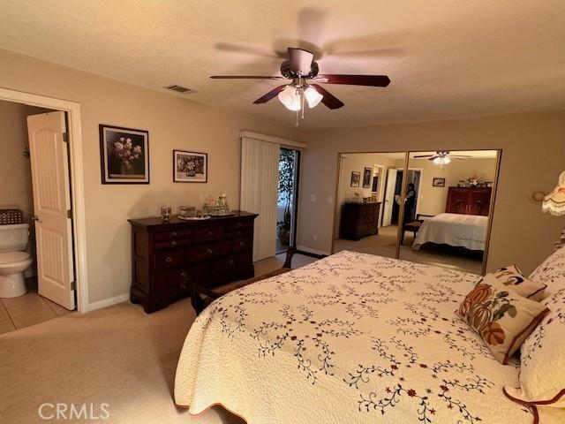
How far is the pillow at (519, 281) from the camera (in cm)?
152.8
